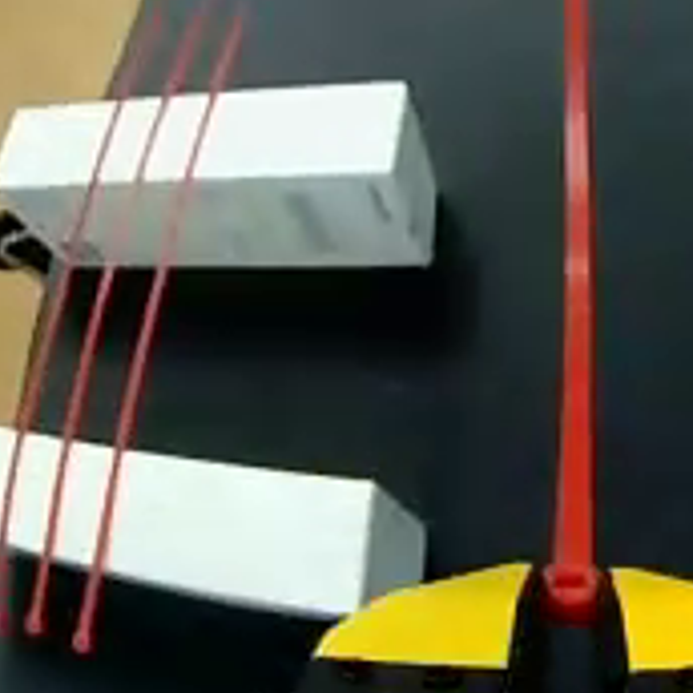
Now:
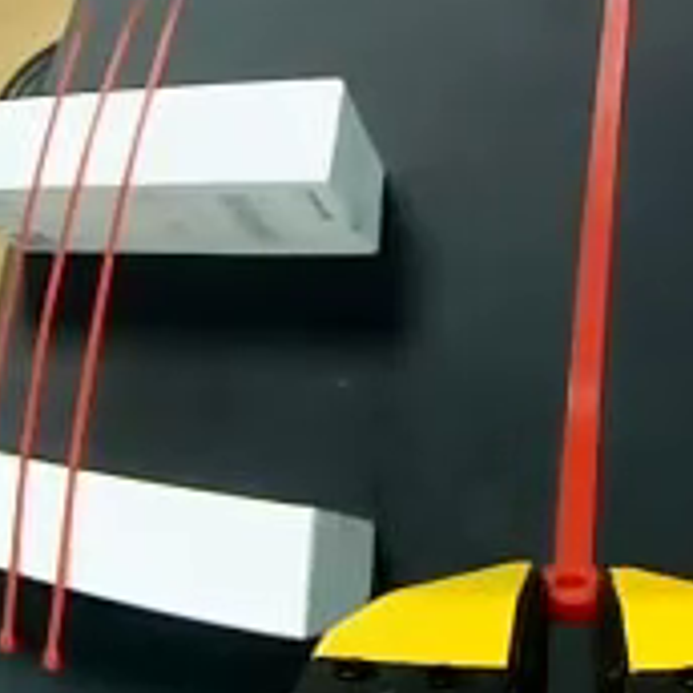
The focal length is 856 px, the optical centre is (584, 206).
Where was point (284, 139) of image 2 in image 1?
[347, 137]
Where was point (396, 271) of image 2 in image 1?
[448, 284]
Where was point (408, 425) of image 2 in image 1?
[462, 428]
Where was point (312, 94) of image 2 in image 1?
[375, 96]
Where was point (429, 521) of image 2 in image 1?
[478, 520]
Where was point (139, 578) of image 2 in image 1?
[180, 562]
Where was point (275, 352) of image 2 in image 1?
[327, 360]
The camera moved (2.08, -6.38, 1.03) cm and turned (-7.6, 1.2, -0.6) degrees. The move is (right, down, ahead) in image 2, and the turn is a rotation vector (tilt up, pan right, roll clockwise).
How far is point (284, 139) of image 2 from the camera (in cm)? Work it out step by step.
Same point in image 1: (347, 137)
Lens distortion: too large to triangulate
Estimated depth ~ 43.1 cm
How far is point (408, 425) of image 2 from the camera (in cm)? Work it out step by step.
Same point in image 1: (462, 428)
Lens distortion: too large to triangulate
Estimated depth ~ 47.9 cm
